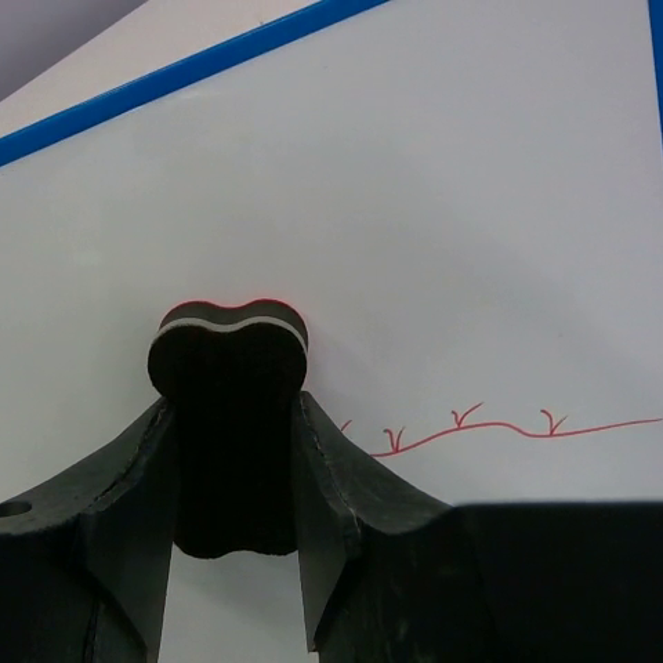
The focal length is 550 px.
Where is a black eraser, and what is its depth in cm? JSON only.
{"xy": [228, 347], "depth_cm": 12.9}
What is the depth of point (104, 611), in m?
0.07
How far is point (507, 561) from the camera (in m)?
0.03
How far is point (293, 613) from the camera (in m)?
0.18
